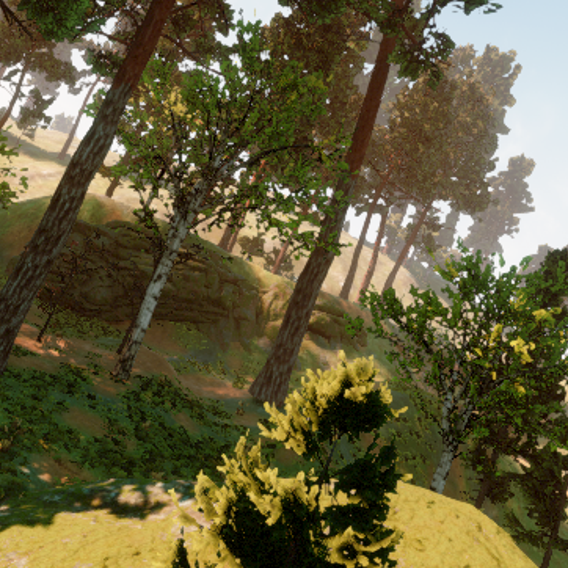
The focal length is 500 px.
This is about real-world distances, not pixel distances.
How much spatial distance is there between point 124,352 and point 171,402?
2.95 metres

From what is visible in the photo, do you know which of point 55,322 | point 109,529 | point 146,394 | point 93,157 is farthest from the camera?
point 55,322

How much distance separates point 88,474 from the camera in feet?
46.4

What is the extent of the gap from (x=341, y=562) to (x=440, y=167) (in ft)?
211

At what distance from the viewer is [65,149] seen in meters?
75.0

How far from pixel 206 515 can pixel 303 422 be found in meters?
1.67

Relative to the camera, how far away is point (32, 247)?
1637 cm

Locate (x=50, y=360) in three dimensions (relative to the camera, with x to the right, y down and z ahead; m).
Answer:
(-9.42, 2.88, 20.69)

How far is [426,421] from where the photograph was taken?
3373cm

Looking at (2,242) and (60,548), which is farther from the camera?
(2,242)

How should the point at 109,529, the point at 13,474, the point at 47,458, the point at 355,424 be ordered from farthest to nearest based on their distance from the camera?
the point at 47,458, the point at 13,474, the point at 109,529, the point at 355,424

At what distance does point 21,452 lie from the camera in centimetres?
1339

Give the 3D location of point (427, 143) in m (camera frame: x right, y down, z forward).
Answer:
(16.15, -16.15, 55.42)

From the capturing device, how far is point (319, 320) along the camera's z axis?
1699 inches

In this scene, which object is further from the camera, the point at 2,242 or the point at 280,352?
the point at 2,242

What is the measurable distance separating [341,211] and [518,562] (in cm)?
1983

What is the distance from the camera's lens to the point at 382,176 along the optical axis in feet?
184

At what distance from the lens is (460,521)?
32.0ft

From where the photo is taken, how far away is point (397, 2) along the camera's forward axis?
2871cm

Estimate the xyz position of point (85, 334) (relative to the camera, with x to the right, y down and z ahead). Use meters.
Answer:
(-11.17, 2.61, 28.59)

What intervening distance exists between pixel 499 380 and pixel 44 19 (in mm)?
17955

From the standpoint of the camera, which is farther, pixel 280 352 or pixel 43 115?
pixel 43 115

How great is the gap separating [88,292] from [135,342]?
1288 centimetres
